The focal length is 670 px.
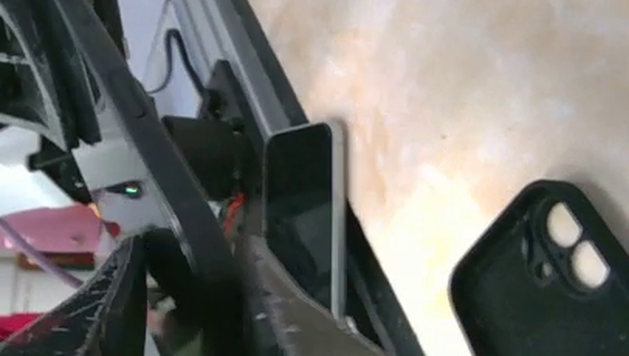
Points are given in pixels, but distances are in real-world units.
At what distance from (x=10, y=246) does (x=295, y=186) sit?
552 mm

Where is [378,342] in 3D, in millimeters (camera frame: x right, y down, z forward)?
(32, 86, 360)

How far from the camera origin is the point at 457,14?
0.318 m

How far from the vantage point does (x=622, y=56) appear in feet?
0.802

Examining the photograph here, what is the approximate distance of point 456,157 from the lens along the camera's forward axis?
31.4 centimetres

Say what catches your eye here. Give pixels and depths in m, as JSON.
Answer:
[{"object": "phone", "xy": [151, 152], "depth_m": 0.142}]

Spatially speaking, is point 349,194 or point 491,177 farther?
point 349,194

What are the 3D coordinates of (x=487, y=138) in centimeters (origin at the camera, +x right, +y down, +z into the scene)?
(7.2, -1.7, 29.8)

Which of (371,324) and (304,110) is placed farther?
(304,110)

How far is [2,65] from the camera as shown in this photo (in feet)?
0.728

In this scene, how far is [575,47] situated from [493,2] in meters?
0.050

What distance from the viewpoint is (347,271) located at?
387 mm

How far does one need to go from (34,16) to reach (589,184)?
7.77 inches

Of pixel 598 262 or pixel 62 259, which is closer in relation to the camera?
pixel 598 262

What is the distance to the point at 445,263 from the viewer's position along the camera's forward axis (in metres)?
0.317

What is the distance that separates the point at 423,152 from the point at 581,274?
103 millimetres

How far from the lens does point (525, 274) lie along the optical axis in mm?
270

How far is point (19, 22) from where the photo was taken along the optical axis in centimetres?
19.1
